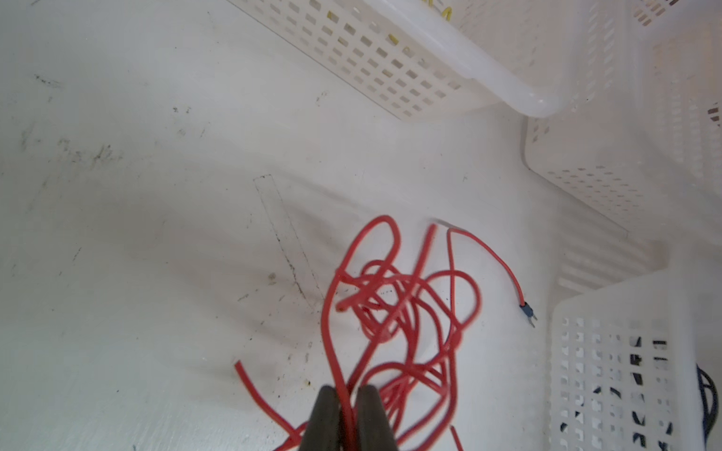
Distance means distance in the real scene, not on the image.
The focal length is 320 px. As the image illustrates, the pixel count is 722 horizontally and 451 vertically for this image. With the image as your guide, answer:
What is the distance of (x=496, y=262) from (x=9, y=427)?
0.31 meters

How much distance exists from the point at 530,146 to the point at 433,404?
22.3 cm

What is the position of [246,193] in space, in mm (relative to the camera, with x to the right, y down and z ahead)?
(-71, -18, 192)

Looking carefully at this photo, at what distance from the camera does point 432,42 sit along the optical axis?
0.14 metres

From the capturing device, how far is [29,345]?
139 millimetres

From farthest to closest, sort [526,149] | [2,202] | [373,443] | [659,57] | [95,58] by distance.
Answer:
1. [659,57]
2. [526,149]
3. [95,58]
4. [2,202]
5. [373,443]

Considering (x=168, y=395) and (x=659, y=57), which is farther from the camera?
(x=659, y=57)

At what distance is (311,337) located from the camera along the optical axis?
0.639 ft

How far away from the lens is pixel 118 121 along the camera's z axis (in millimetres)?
169

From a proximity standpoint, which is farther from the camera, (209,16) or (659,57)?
(659,57)

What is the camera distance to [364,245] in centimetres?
22.1

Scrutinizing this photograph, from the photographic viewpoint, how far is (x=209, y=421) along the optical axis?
165 mm

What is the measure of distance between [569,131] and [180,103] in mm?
275

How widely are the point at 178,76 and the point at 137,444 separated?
188 mm

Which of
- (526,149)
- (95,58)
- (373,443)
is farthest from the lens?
(526,149)

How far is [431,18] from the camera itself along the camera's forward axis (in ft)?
0.44

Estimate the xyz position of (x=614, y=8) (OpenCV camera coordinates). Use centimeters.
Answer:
(17.0, -13.7, 21.8)

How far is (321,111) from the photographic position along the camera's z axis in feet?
0.73

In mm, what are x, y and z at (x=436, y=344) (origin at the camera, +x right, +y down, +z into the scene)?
(54, 81, 232)

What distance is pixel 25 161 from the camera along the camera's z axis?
0.15m

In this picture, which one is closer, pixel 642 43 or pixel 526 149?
pixel 526 149

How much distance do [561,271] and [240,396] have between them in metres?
0.29

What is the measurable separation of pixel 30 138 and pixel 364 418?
0.659 feet
